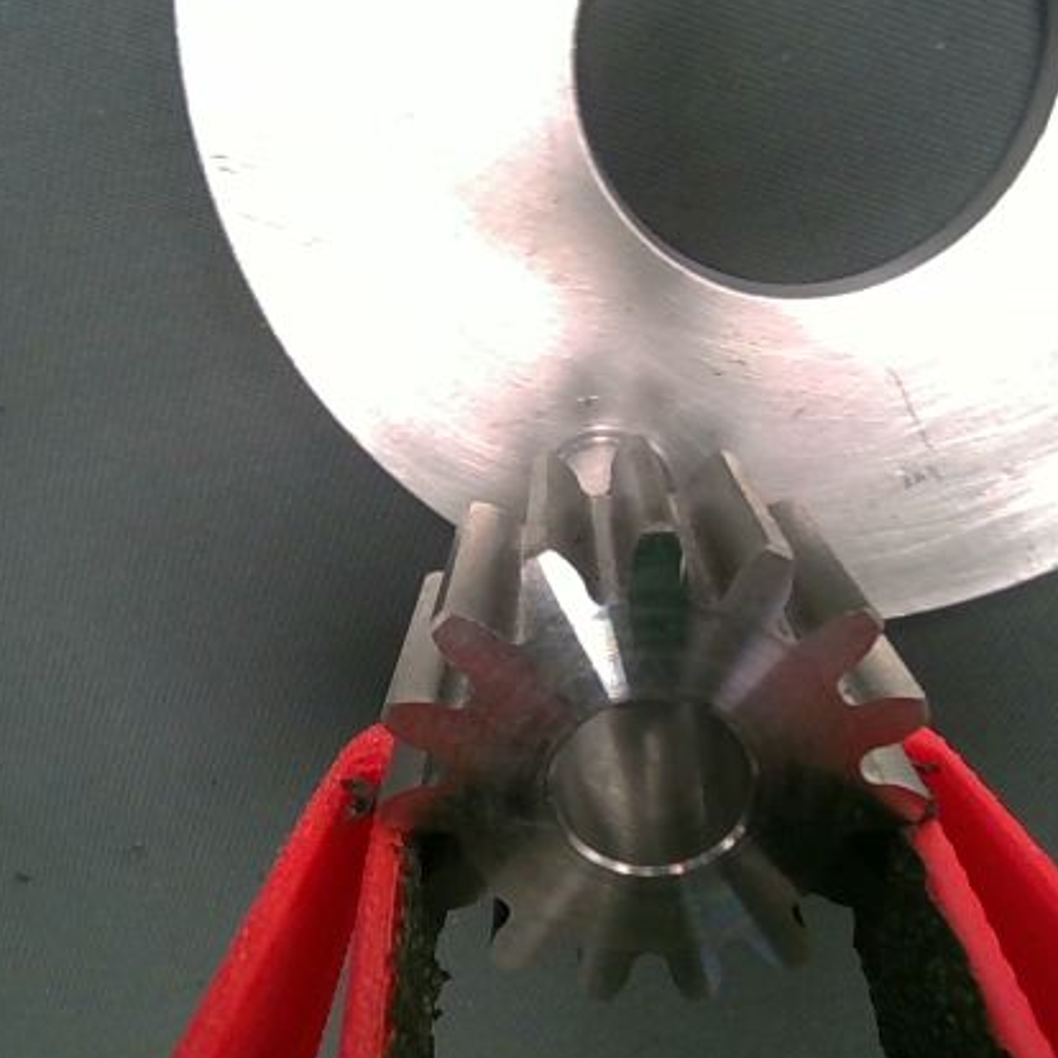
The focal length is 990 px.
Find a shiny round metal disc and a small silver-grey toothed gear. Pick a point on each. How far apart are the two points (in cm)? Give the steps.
Shiny round metal disc: at (987, 407), depth ≈ 11.7 cm
Small silver-grey toothed gear: at (652, 706), depth ≈ 7.3 cm
Offset in the image plane ≈ 5.2 cm
Depth offset = 11.7 − 7.3 = 4.4 cm
Straight-line distance = √(offset in the image plane² + depth offset²) = √(5.2² + 4.4²) = 6.8 cm
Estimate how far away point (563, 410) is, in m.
0.121
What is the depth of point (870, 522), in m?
0.124
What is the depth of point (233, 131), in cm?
11.2
